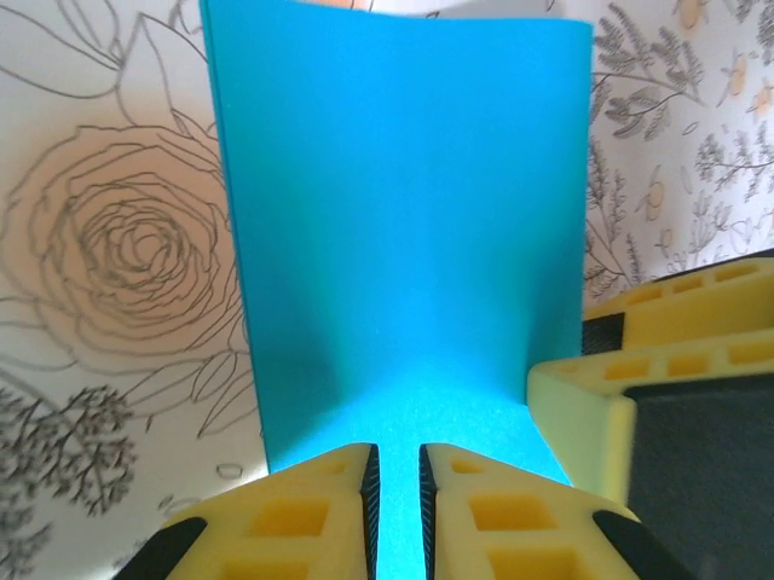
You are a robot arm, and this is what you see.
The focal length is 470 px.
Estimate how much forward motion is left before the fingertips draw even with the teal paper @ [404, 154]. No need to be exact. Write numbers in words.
three centimetres

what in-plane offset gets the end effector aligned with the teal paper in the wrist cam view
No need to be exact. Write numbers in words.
right by zero centimetres, up by five centimetres

